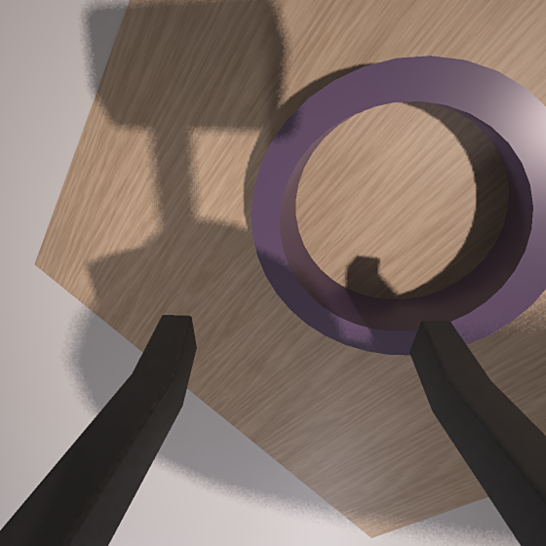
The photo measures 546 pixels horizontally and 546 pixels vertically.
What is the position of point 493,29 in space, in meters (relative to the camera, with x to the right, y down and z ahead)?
(0.065, -0.072, 0.104)

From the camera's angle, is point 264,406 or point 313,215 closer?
point 313,215

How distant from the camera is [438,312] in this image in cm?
12.9

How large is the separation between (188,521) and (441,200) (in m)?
0.301

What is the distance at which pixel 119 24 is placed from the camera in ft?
0.442

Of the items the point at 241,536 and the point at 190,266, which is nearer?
the point at 190,266

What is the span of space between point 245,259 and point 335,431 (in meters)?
0.108

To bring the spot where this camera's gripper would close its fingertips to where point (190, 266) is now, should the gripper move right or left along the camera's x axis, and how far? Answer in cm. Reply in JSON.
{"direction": "left", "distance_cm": 5.0}

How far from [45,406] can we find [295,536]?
210 millimetres

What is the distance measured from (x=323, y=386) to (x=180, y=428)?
0.110 m

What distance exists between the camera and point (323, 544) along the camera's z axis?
0.239 m

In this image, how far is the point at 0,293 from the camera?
228 millimetres

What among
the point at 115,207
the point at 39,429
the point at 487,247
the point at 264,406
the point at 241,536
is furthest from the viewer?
the point at 39,429

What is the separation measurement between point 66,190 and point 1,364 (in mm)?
173

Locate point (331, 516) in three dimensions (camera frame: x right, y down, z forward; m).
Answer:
(0.037, 0.155, 0.224)

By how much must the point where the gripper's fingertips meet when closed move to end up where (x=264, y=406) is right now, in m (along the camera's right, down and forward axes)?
(-0.014, 0.057, 0.097)

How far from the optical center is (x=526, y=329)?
0.451 feet

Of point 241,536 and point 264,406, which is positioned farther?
point 241,536

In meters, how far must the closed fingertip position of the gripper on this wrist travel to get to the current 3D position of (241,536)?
0.248

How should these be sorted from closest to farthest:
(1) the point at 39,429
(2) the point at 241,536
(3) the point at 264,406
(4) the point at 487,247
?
(4) the point at 487,247
(3) the point at 264,406
(2) the point at 241,536
(1) the point at 39,429

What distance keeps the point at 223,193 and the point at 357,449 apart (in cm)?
15.3

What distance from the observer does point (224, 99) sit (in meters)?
0.135

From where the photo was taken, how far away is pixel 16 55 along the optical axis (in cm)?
15.3

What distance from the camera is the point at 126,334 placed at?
208 mm

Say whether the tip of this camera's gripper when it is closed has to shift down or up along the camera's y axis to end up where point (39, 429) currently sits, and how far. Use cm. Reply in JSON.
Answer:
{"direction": "down", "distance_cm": 11.1}

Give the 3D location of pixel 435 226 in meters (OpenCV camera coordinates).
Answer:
(0.061, -0.017, 0.132)

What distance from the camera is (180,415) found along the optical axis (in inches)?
8.89
